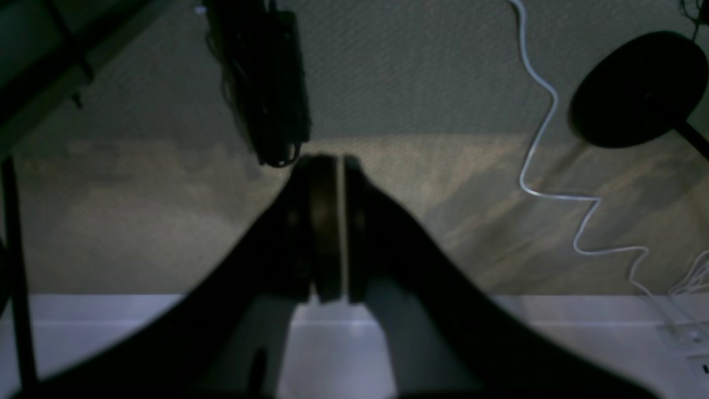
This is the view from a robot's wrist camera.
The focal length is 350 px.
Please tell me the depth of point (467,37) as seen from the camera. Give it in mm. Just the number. 552
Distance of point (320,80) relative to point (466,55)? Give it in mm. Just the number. 238
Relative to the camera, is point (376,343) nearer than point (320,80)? No.
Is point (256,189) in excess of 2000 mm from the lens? No.
